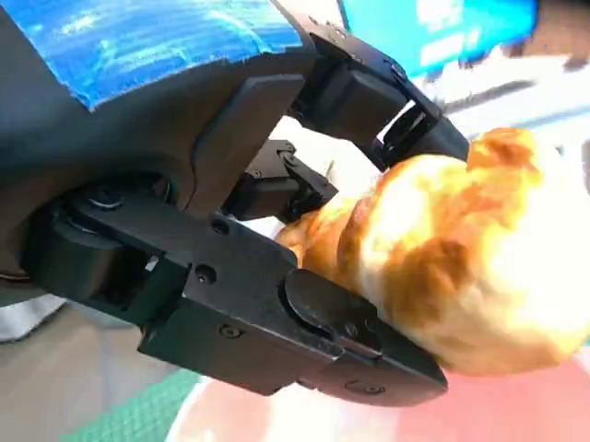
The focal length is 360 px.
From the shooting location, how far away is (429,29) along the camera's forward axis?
0.96 m

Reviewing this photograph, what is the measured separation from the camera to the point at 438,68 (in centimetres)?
99.2

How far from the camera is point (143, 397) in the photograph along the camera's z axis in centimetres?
36.8

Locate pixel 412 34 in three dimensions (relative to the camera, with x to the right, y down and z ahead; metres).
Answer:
(0.316, -0.503, 0.954)

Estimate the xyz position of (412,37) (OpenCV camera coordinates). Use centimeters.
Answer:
(31.6, -49.7, 95.6)

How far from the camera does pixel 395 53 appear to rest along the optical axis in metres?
0.96

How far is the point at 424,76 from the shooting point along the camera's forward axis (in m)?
0.99

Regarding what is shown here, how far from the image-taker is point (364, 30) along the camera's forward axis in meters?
0.93

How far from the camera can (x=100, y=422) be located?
352 millimetres

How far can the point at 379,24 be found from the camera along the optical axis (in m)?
0.93

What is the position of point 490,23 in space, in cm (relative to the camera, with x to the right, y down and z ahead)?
(54.0, -54.8, 98.0)

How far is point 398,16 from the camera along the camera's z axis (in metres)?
0.93
